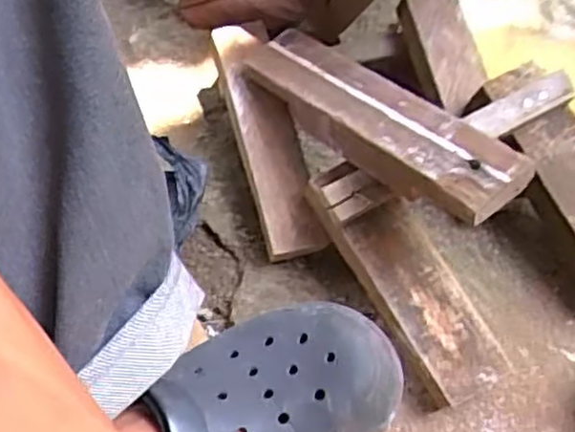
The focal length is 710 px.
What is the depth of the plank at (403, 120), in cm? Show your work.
Edges: (249, 55), (513, 200)
Physical size ≈ 24.5 cm
Apparent size = √((513 - 249)² + (200 - 55)²) = 301 px
Depth = focal length · physical size / apparent size = 710 · 24.5 / 301 = 57.8 cm
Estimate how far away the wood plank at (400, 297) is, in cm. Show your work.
Edges: (334, 166), (478, 393)
Physical size ≈ 22.1 cm
Apparent size = √((478 - 334)² + (393 - 166)²) = 269 px
Depth = focal length · physical size / apparent size = 710 · 22.1 / 269 = 58.3 cm
